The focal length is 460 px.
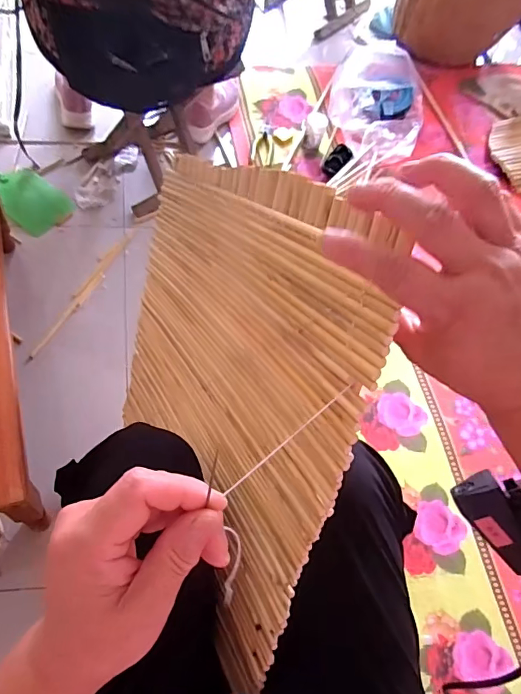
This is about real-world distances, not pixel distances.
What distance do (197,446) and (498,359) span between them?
13.69 inches

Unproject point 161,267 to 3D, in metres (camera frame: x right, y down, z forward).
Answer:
(-0.153, -0.096, 0.695)

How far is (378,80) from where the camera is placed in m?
1.445

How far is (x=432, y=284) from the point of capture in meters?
0.261

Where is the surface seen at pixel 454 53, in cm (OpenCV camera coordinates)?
(52.0, -77.4, 165.8)

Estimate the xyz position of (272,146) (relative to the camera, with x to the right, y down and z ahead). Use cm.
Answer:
(0.6, -46.5, 134.4)

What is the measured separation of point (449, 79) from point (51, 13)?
1.153 m

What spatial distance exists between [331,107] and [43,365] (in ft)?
3.327

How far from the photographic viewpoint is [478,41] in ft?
5.367

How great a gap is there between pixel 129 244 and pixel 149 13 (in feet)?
1.303

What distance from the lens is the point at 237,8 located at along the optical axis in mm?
899

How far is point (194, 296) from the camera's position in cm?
57.6

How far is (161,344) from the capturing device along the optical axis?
66.5cm

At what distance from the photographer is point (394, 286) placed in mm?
263

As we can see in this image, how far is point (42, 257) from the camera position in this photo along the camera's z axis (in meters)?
1.084

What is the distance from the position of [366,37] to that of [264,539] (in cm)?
168.0

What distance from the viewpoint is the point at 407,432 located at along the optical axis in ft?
3.058

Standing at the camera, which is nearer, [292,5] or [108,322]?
[108,322]

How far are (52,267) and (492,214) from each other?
1.046 m
